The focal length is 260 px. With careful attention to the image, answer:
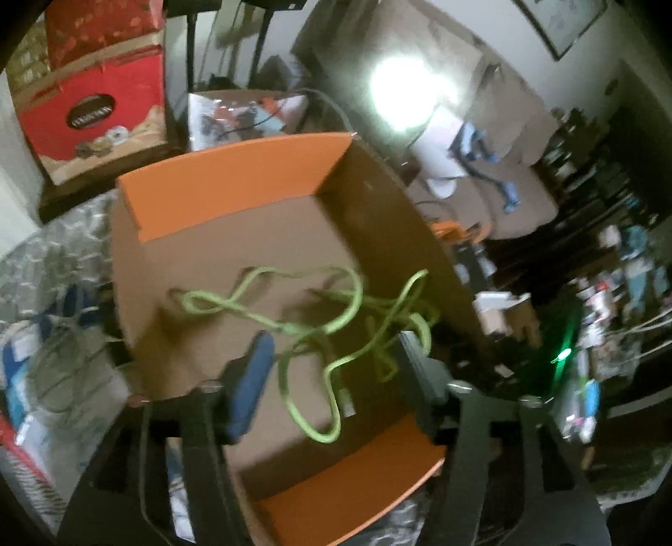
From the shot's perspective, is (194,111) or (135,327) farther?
(194,111)

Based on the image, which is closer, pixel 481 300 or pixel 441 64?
pixel 481 300

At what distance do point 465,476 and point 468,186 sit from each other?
1.032 m

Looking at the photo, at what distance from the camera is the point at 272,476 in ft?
0.571

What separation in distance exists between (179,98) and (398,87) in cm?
83.1

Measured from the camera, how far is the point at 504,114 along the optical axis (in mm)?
959

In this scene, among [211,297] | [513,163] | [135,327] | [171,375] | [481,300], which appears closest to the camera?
[135,327]

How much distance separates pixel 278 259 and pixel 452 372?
201mm

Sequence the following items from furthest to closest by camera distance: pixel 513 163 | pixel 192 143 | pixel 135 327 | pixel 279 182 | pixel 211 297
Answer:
1. pixel 513 163
2. pixel 192 143
3. pixel 279 182
4. pixel 211 297
5. pixel 135 327

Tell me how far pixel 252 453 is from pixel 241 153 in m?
0.263

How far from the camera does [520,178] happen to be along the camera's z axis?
125.1 cm

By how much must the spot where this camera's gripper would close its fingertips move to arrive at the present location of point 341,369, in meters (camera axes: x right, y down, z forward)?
(0.008, 0.062, 0.111)

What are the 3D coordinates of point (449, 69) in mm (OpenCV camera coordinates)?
(432, -752, 680)

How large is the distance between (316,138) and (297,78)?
2.089 feet

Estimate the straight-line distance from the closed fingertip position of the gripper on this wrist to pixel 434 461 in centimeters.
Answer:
12.9

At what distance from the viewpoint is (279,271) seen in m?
0.258

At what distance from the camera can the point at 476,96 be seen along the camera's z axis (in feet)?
2.916

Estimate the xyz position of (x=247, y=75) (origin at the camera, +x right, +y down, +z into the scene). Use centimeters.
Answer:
(-34.0, -77.2, 77.3)

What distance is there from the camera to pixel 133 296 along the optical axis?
0.462 ft

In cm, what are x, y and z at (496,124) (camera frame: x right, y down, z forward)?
(84.6, -76.1, 100.1)

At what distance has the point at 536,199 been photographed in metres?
1.254

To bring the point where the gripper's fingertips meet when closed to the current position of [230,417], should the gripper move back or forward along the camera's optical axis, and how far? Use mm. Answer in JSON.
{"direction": "back", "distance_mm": 67}

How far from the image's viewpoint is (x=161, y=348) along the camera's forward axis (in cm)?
16.1

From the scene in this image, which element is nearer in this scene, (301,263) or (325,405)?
(325,405)

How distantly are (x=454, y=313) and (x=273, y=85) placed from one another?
3.114ft

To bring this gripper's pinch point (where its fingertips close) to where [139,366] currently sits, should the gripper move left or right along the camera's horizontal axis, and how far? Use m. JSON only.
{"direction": "left", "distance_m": 0.106}

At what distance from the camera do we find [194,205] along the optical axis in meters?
0.220
